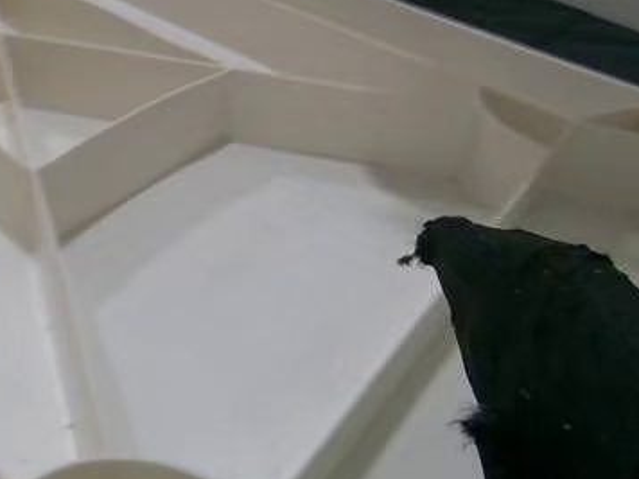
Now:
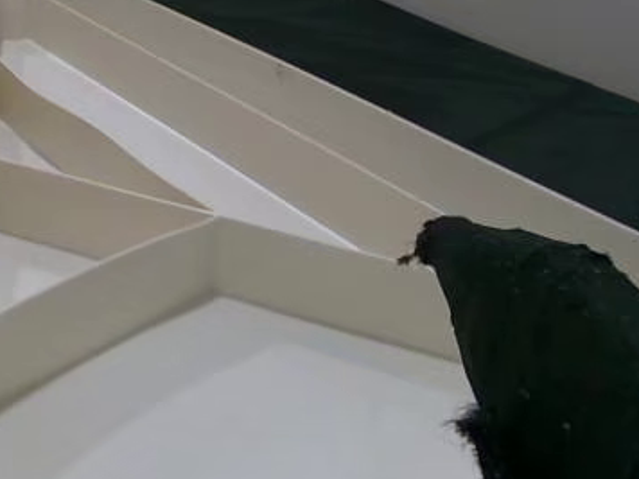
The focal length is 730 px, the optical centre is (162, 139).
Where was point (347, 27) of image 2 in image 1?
out of view
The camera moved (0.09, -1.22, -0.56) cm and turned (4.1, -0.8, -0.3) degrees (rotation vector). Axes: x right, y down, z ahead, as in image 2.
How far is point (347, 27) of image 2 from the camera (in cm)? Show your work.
Match in image 1: out of view, so can't triangulate
Depth by eye: about 52.5 cm
